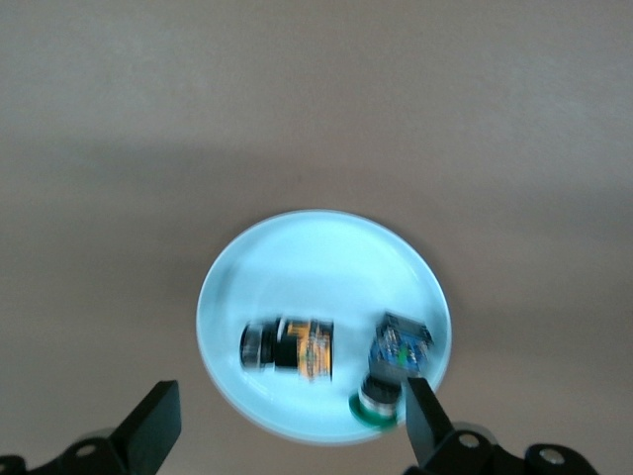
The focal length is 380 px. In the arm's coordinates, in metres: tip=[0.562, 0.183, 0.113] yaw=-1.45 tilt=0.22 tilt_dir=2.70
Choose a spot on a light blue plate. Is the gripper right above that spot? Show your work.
Light blue plate: pixel (332, 266)
Going straight down, the gripper lands at: (325, 281)
Error right in the image: about 0.005 m
Error up in the image: about 0.011 m
Image right, in the arm's axes = (cos(yaw), sin(yaw)) = (cos(-1.45), sin(-1.45)) = (0.121, -0.993)
Image up, in the arm's axes = (-sin(yaw), cos(yaw)) = (0.993, 0.121)
Move = error right * image right + error up * image up = 0.005 * (0.121, -0.993) + 0.011 * (0.993, 0.121) = (0.012, -0.004) m
Target = tip + move = (0.562, 0.183) + (0.012, -0.004) = (0.574, 0.179) m
Distance to move = sqrt(0.012^2 + (-0.004)^2) = 0.013 m
Lined up (within 0.02 m)? 0.013 < 0.02, so yes
